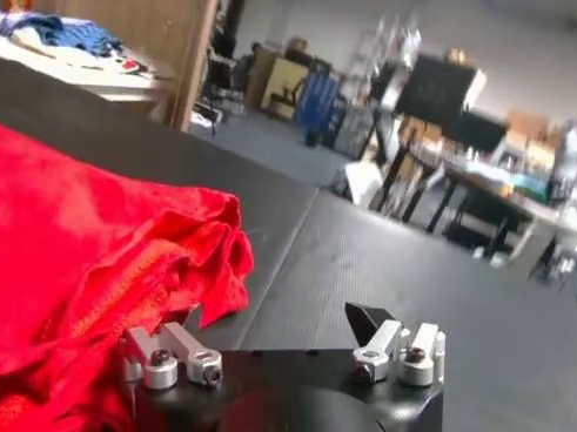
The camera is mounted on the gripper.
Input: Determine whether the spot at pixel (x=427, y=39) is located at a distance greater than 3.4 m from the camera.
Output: yes
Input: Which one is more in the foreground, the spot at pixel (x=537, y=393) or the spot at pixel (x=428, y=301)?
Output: the spot at pixel (x=537, y=393)
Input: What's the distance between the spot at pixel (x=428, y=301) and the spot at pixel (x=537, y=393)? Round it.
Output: 0.1 m
